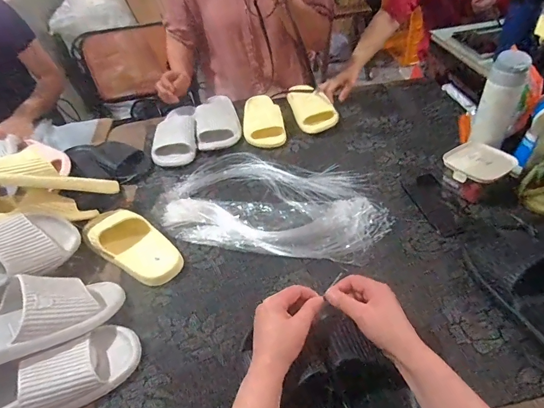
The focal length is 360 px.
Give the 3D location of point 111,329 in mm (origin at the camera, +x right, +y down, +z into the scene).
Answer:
(-245, 193, 560)

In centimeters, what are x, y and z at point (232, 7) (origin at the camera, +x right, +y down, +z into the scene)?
(-11.4, -56.1, 105.6)

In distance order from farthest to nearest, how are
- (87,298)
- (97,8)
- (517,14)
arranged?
(97,8) > (517,14) > (87,298)

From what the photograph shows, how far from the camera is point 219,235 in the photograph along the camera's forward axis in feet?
2.269

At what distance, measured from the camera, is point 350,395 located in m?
0.441

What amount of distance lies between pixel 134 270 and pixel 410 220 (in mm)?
510

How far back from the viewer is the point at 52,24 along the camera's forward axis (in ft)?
7.279

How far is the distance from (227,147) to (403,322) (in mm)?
644

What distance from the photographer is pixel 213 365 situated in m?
0.518

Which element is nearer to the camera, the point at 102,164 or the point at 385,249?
the point at 385,249

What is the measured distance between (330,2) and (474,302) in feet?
2.956

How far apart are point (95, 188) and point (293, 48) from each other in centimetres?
65.5

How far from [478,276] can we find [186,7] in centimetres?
103.9

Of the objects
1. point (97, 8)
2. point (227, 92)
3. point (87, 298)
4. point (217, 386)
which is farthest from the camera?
point (97, 8)

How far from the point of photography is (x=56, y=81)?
4.056 ft

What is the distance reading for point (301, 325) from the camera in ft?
1.497

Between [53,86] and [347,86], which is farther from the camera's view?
[53,86]

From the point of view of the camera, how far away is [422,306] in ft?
1.809

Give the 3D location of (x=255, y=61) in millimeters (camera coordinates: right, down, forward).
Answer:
(-48, -417, 1075)

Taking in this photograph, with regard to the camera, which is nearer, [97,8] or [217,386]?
[217,386]

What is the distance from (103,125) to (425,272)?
3.301ft

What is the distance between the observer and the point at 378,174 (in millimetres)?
802

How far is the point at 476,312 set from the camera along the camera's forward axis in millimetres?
527
